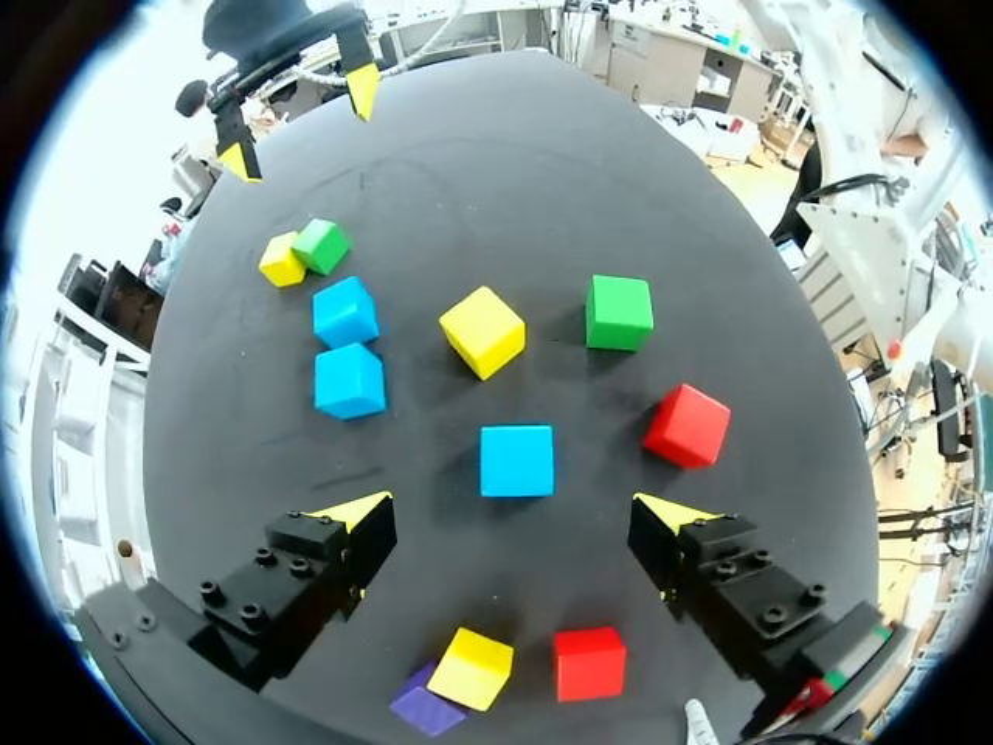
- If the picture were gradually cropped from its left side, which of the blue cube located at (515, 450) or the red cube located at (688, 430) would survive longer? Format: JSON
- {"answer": "the red cube"}
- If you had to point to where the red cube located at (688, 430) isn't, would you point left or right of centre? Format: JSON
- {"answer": "left"}
